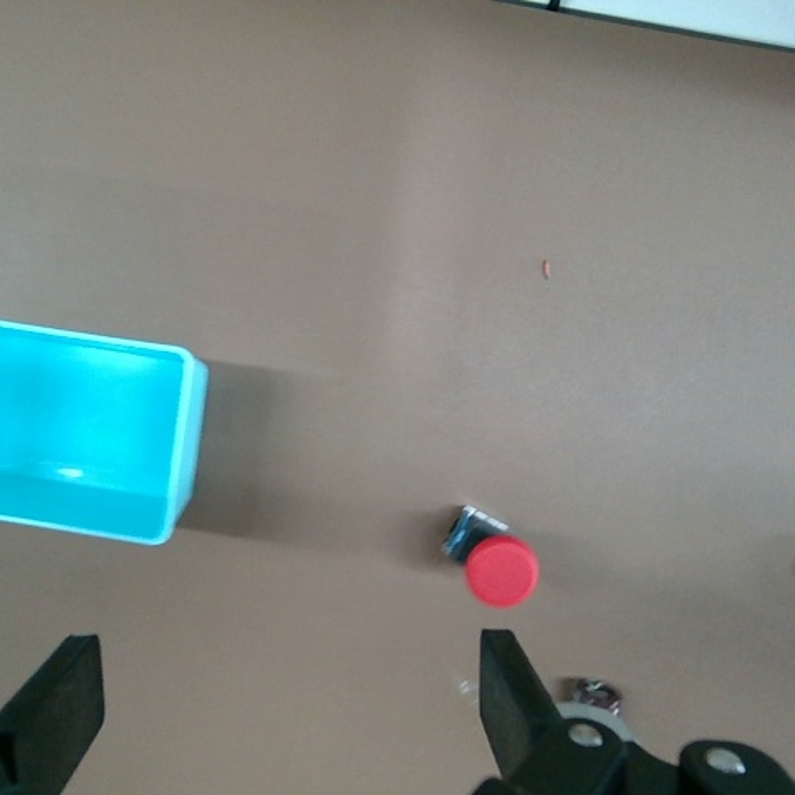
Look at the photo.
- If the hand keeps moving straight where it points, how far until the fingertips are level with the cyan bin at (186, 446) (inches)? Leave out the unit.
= 7.9
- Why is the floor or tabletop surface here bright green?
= It isn't green; the surface is a plain greyish brown.
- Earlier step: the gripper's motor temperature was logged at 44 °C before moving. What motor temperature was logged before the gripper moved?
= 44 °C
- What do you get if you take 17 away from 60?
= 43
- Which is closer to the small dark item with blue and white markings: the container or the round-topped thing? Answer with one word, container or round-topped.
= Round-topped
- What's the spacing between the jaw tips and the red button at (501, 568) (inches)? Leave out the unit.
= 7.8
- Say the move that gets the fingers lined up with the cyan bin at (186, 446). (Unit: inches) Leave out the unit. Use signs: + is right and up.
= [-2.9, 0.8]
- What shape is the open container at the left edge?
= Rectangular with rounded corners
